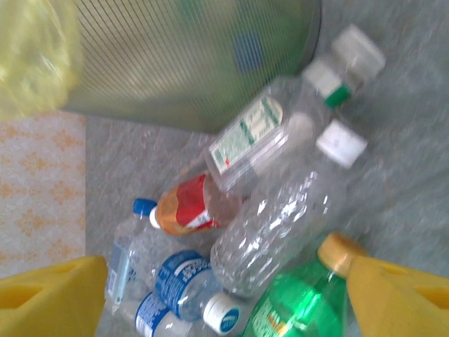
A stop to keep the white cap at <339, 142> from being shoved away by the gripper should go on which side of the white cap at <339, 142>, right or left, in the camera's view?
right
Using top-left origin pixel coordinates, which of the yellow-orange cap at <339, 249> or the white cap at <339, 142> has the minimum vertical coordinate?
the white cap
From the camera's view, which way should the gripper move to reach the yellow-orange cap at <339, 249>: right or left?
right
